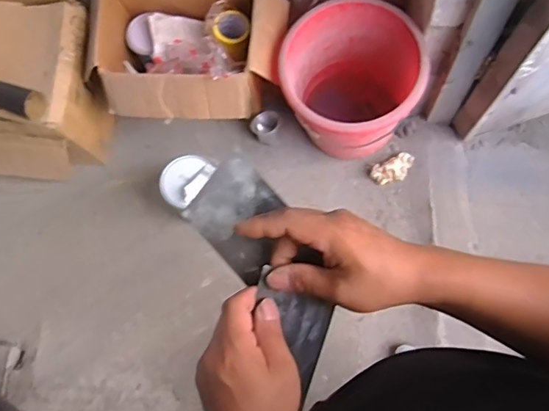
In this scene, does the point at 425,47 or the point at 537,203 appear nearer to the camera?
the point at 425,47

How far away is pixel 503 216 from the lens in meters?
1.538

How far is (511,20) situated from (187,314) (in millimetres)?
1129

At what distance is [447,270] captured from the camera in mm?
359

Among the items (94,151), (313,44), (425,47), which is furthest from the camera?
(94,151)

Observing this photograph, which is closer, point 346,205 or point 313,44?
point 313,44

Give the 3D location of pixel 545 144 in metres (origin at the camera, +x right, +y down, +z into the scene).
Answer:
(0.971, -0.218, 1.696)

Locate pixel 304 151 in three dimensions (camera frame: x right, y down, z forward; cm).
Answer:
(9.7, -16.7, 151.0)

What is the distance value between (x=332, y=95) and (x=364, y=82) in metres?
0.163

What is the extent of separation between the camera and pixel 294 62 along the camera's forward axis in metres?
1.330

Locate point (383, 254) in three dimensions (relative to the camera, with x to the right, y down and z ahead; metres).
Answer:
(0.080, 0.036, 0.350)

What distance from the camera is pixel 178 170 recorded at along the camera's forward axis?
1340 mm

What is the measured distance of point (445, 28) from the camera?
116.5 cm

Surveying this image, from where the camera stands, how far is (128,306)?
145.6 cm

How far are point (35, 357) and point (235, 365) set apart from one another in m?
1.284

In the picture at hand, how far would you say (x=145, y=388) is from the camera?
1363mm

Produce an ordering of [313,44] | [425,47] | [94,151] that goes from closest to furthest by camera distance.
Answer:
[425,47]
[313,44]
[94,151]

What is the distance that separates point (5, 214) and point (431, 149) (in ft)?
4.379

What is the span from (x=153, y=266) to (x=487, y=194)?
3.543 ft

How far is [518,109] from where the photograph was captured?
56.06 inches

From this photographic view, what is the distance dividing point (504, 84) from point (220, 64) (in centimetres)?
71.9

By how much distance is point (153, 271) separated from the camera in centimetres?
147.9
